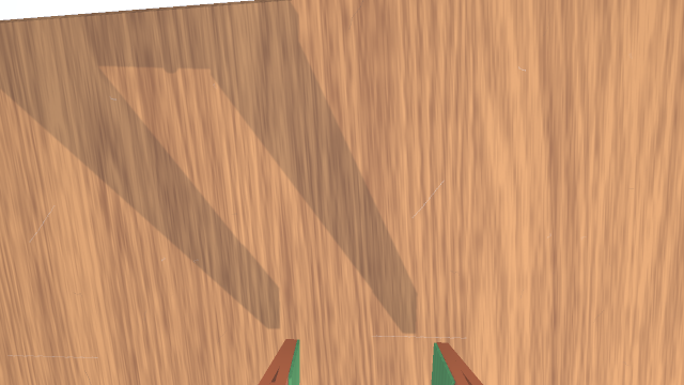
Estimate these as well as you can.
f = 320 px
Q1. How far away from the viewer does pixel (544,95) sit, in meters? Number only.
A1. 0.12

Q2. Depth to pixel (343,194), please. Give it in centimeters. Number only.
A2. 12

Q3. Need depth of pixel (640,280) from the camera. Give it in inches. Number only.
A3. 5

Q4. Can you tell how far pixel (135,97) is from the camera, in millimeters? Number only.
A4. 121

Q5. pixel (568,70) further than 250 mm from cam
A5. No

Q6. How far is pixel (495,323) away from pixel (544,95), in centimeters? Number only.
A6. 9

